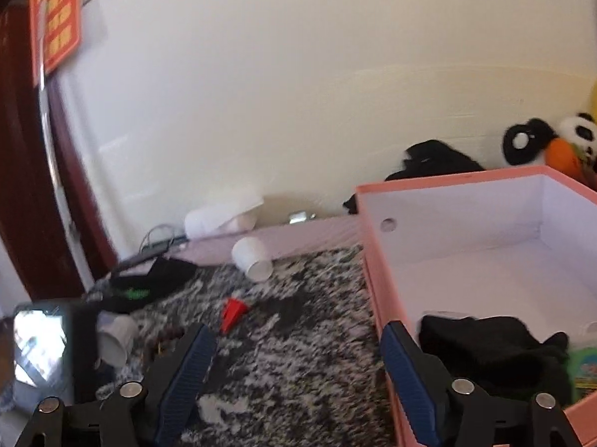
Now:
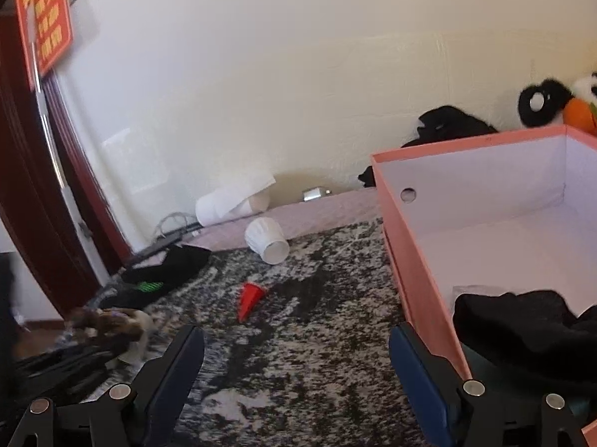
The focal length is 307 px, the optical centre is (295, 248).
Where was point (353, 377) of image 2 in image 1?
[327, 389]
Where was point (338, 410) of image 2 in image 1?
[311, 418]
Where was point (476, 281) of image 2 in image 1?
[446, 308]
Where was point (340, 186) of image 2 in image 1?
[325, 212]
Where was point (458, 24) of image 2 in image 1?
[452, 62]
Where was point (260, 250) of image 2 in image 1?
[245, 268]
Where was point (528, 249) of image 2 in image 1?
[499, 281]
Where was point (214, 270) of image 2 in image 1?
[199, 283]
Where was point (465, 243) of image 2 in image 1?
[439, 273]
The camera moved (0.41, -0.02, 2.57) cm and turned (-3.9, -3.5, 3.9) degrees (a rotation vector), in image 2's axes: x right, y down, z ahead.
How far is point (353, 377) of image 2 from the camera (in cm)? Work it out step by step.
Match in image 1: (327, 389)
Lens distortion: too large to triangulate
Estimated depth: about 25.3 cm
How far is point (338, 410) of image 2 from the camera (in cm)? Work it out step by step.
Match in image 1: (311, 418)
Lens distortion: too large to triangulate
Estimated depth: about 22.8 cm
